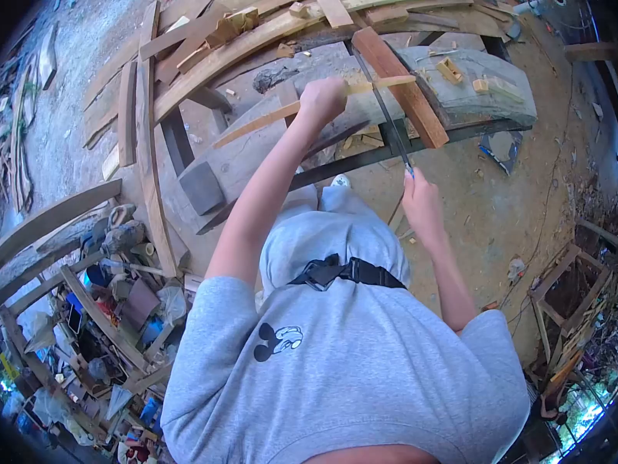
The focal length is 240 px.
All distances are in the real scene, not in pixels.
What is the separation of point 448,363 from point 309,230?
307mm

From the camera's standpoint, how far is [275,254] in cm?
41.0

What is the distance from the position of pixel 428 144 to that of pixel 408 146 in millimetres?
99

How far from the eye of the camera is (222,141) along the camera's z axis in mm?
364

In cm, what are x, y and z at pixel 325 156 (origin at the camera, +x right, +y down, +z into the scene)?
(8.1, -37.7, 115.4)

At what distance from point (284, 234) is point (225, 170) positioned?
190 millimetres

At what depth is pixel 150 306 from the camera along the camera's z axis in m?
1.158

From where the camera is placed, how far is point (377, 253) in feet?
1.227

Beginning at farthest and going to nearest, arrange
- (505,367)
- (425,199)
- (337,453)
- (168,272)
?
(168,272) → (425,199) → (505,367) → (337,453)

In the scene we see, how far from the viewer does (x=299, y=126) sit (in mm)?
313

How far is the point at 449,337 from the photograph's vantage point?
206mm

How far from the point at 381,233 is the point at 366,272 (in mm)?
121

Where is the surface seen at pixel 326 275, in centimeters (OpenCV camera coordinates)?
(2.4, 6.1, 32.6)

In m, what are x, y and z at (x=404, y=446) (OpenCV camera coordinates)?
(0.067, 0.155, 0.107)

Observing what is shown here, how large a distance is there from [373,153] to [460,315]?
41.1 centimetres

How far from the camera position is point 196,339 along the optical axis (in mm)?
183

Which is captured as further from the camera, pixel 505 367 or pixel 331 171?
pixel 331 171

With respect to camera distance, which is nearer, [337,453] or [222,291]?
[337,453]

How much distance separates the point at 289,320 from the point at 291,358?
0.183ft

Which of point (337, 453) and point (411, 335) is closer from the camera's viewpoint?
point (337, 453)

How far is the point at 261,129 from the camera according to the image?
44.4 centimetres

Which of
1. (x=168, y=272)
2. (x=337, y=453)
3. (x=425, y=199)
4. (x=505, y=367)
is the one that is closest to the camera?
(x=337, y=453)

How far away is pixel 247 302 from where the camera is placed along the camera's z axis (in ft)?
0.751
